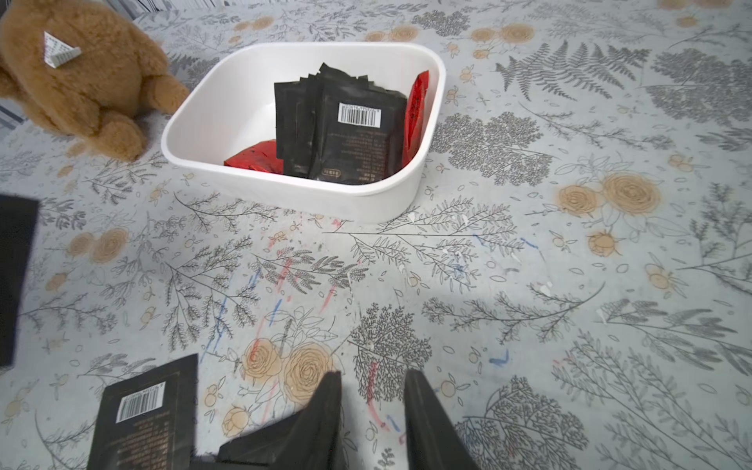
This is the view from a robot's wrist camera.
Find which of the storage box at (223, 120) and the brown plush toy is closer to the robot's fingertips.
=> The storage box.
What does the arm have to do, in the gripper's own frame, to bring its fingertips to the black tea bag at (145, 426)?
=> 168 mm left, 116 mm down, 50 mm forward.
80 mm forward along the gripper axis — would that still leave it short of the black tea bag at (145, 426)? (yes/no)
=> No.
